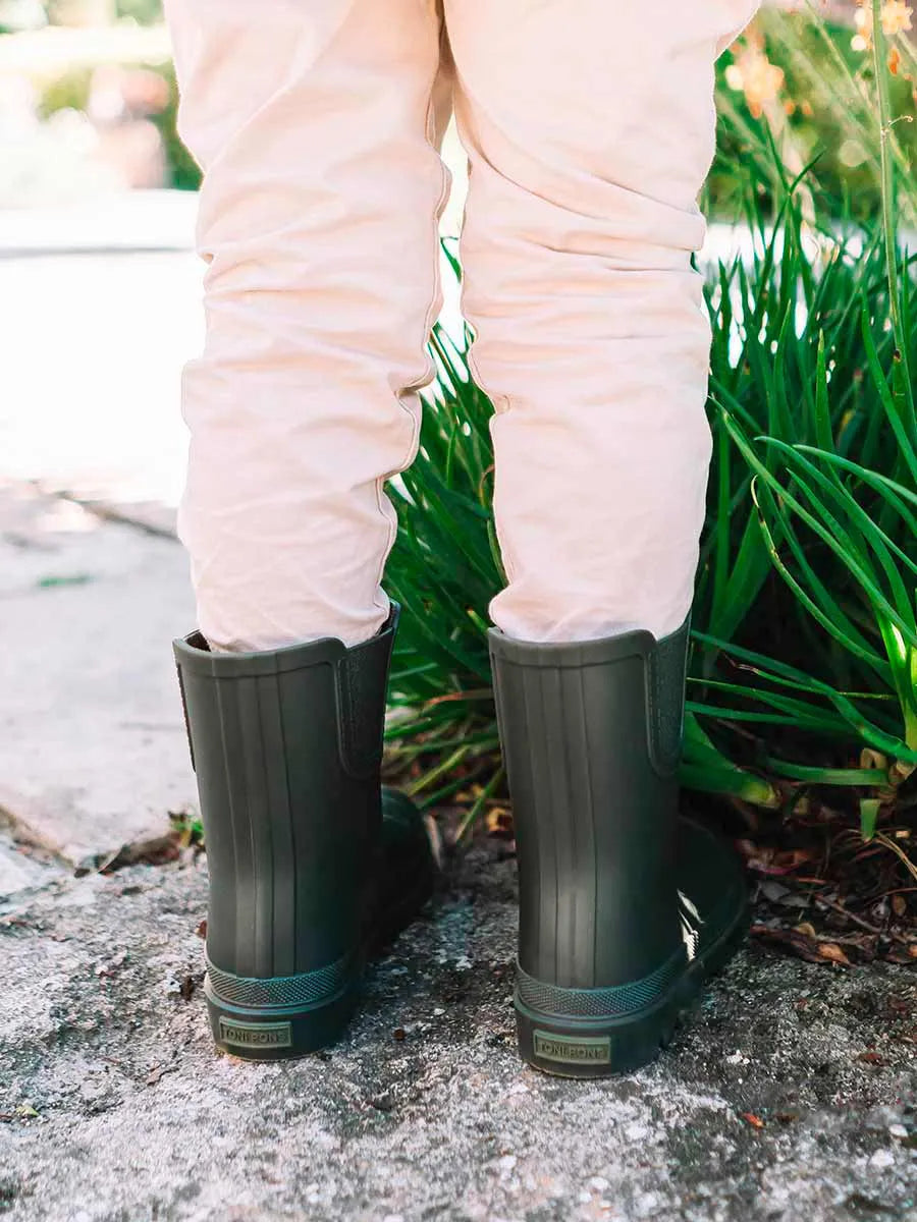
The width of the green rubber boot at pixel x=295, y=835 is 116 millimetres.
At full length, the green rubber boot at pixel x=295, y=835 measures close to 214 millimetres.
